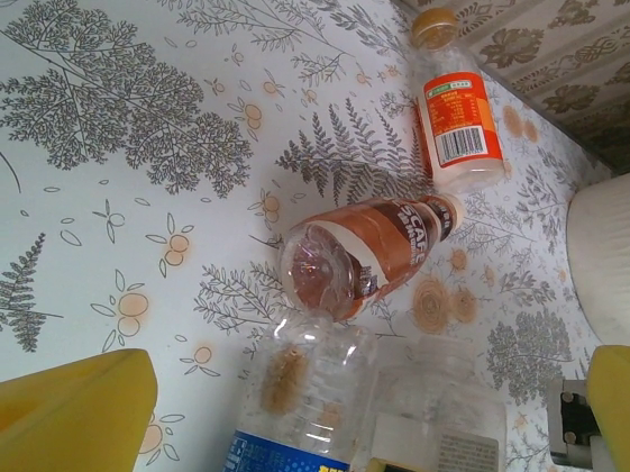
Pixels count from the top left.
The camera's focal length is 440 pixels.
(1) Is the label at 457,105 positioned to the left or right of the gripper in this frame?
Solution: right
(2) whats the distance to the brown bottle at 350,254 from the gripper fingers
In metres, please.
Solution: ~0.123m
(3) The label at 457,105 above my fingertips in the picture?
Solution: yes
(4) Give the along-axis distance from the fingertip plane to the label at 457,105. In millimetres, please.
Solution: ~273mm
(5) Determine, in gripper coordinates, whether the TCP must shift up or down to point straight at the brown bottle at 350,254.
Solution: down
